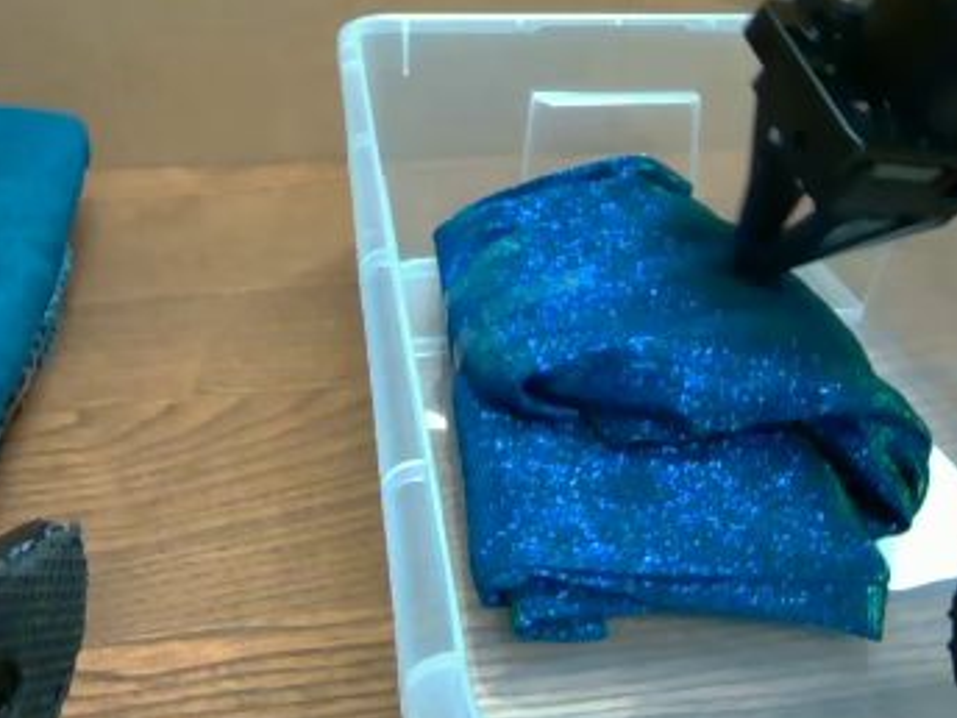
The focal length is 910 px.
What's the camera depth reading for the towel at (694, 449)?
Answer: about 29.2 cm
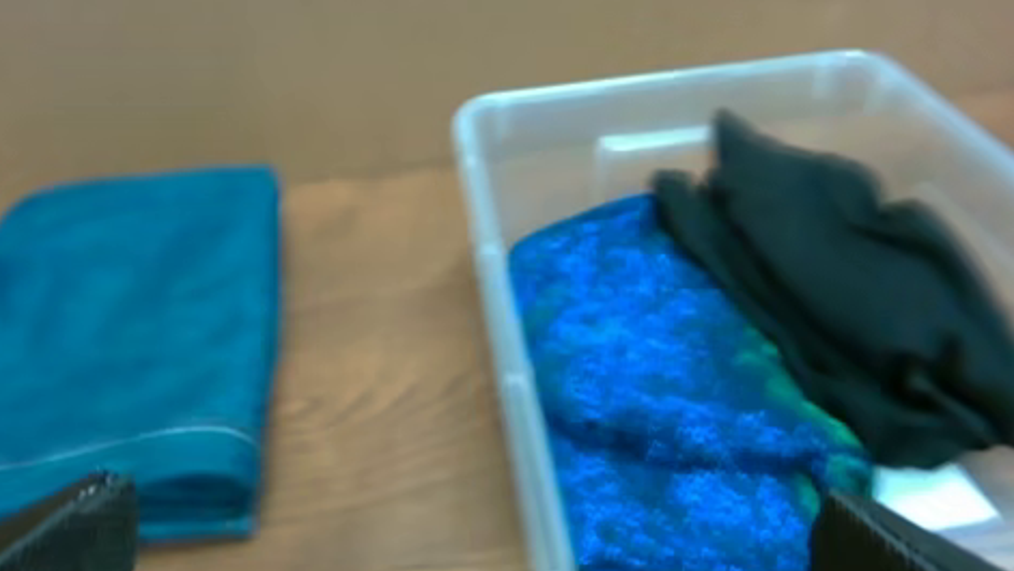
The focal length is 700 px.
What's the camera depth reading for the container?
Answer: about 45.3 cm
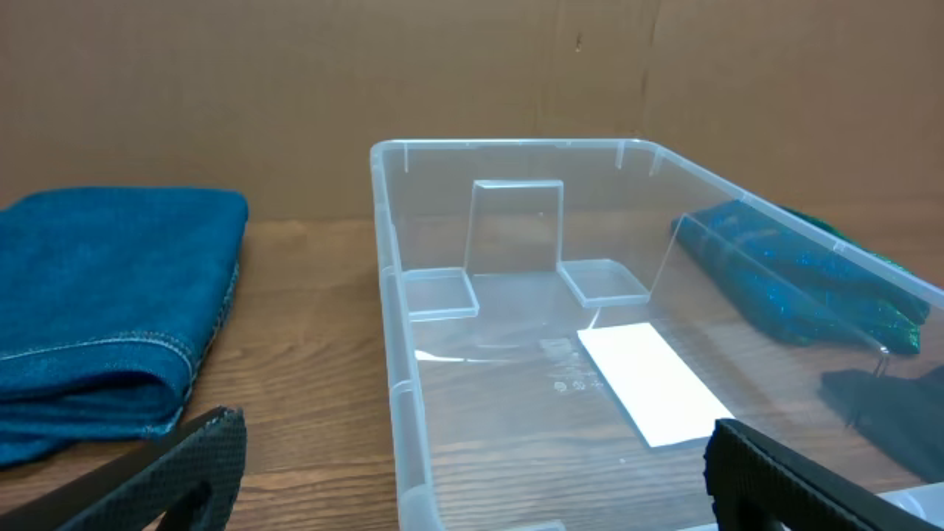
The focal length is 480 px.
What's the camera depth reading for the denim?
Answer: about 38.4 cm
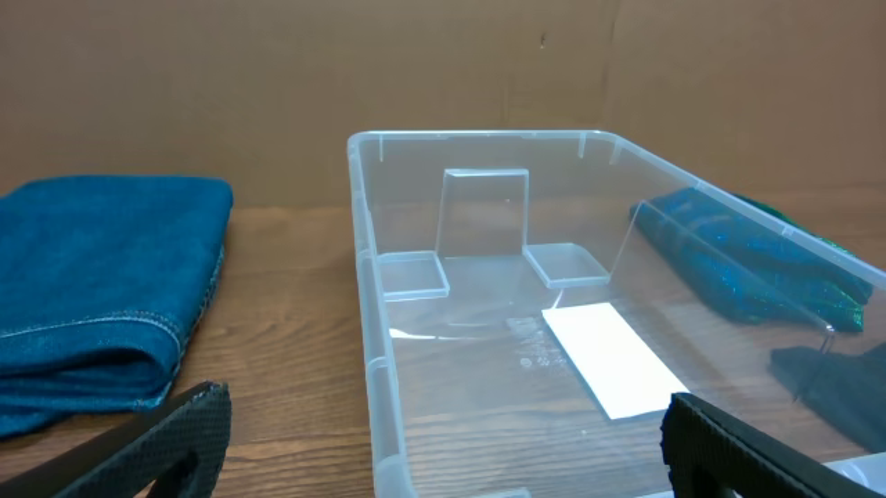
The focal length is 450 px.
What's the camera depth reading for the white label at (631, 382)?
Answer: about 34.0 cm
